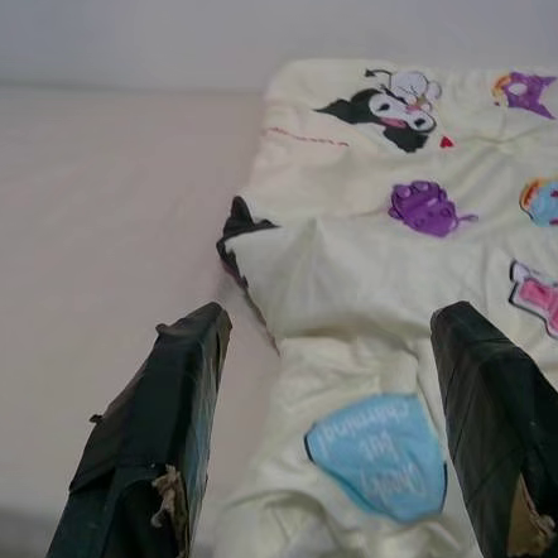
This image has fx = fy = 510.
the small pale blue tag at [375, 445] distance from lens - 31.1 centimeters.
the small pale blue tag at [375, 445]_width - 6.5 centimeters.
